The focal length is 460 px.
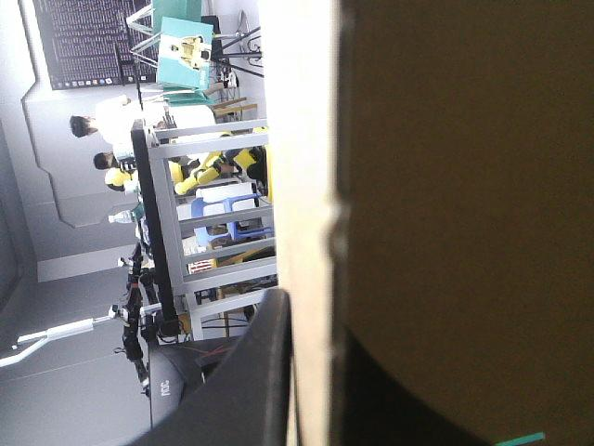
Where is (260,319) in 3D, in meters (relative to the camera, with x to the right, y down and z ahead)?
(-0.007, 0.025, 0.097)

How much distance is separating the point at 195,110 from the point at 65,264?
2.34m

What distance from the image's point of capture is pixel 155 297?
1.82 m

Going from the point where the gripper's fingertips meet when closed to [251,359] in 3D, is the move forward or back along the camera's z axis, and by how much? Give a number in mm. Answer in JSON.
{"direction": "back", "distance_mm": 38}

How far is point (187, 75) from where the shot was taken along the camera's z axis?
8.662 feet

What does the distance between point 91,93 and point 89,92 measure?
0.055 feet

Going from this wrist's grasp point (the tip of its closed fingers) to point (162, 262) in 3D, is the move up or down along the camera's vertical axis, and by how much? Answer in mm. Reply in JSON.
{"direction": "down", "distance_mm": 184}

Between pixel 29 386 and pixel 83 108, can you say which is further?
pixel 83 108

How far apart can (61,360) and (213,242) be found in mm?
1366

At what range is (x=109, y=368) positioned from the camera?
322.9cm

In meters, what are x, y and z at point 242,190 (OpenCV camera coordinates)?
(-0.406, -0.073, 3.682)

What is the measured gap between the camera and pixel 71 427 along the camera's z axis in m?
2.81

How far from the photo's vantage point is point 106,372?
320.6cm

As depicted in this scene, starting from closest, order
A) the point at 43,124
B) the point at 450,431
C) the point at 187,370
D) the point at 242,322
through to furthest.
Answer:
the point at 450,431 → the point at 187,370 → the point at 242,322 → the point at 43,124

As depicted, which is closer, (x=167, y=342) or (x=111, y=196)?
(x=167, y=342)

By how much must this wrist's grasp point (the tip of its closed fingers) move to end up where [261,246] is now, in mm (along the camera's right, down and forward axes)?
(-144, 176, 1918)

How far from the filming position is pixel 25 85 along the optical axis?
4.07 m

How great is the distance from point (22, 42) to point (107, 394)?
3001mm

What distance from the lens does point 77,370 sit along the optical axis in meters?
3.26

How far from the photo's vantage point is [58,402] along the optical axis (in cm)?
300.3

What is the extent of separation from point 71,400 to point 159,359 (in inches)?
78.01

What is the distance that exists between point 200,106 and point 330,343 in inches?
124.84

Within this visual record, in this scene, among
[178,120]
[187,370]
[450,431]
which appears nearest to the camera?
[450,431]

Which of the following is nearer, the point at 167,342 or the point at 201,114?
the point at 167,342

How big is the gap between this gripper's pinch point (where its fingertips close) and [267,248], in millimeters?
2030

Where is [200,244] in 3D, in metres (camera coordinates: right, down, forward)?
(-0.682, 0.332, 3.396)

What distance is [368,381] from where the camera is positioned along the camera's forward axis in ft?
0.24
